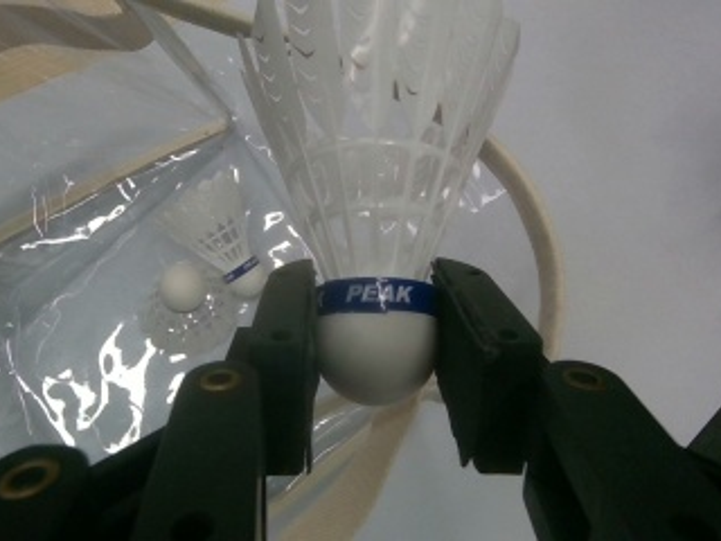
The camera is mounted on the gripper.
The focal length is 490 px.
What depth would a depth sensor at the camera report for the feathered shuttlecock near (379, 136) (m)?
0.085
From the camera, how far is the spot at (192, 285) (m)?
0.252
Checking: how far is the spot at (683, 167) from my camera right now (m)?
0.465
